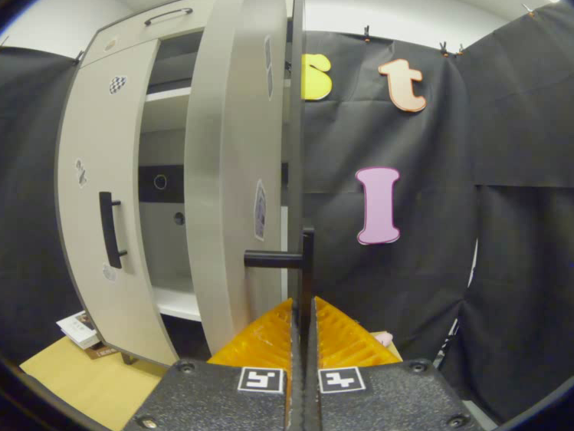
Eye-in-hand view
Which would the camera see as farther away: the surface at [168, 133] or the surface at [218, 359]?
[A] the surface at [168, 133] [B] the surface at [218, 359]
A
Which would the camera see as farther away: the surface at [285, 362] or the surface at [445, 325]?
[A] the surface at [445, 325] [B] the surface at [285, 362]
A
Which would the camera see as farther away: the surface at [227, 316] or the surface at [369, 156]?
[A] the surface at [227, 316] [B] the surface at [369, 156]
B
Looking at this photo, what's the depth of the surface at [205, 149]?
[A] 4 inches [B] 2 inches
A
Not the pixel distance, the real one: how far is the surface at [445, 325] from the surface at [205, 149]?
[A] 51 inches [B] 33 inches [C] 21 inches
A
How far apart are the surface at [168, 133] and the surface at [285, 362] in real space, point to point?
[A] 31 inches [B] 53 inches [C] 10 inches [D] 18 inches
A
